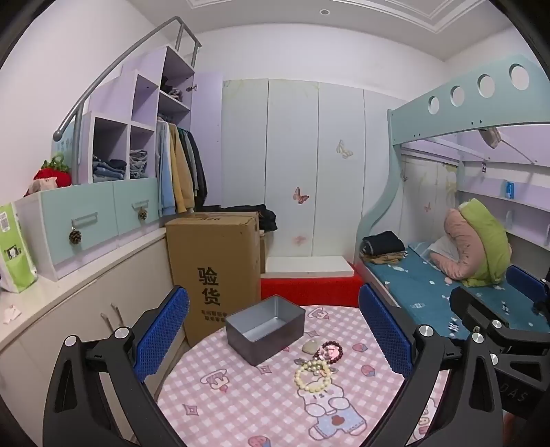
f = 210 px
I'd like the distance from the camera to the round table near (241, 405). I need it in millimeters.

250 mm, roughly.

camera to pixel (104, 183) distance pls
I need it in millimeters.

Depth: 654 mm.

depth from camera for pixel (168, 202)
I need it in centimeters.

Maybe 108.5 cm.

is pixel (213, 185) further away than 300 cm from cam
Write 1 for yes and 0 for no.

0

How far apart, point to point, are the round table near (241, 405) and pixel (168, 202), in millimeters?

It comes to 1077 mm.

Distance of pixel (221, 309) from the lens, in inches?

Close to 42.6 in.

